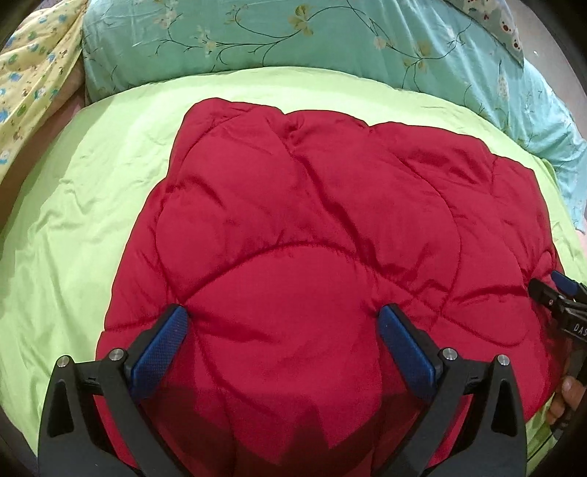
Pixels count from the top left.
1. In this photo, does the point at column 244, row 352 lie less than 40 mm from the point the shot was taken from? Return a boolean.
false
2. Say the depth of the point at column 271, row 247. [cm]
11.2 cm
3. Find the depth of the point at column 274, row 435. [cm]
7.6 cm
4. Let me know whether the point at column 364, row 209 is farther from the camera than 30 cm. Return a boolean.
false
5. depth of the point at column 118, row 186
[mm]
220 mm
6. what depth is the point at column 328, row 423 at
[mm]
78 mm
